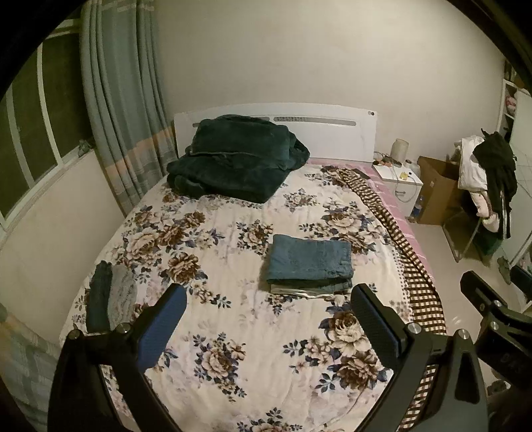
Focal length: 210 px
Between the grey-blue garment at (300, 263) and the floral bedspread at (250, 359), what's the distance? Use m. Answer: about 0.40 meters
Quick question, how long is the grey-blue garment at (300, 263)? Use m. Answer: about 0.31 meters
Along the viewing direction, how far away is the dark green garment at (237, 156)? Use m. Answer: about 1.26 meters
